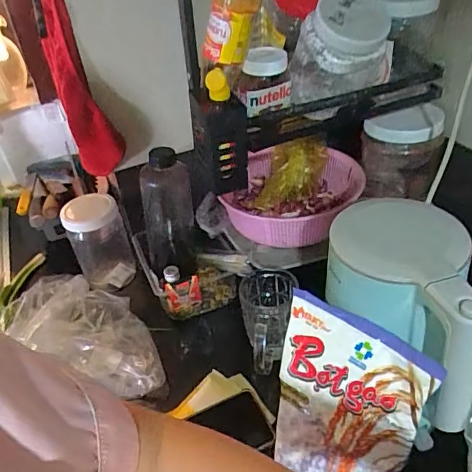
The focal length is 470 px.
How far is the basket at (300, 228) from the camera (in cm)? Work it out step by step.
Endpoints: (217, 196), (360, 195)
True size: about 21.9 cm
Apparent size = sqrt((360 - 217)^2 + (196 - 195)^2) = 143 px
Depth = focal length * true size / apparent size = 470 * 21.9 / 143 = 72.0 cm
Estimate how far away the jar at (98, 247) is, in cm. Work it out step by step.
Endpoints: (84, 194), (114, 289)
True size: about 17.1 cm
Apparent size = sqrt((114 - 84)^2 + (289 - 194)^2) = 100 px
Depth = focal length * true size / apparent size = 470 * 17.1 / 100 = 80.4 cm
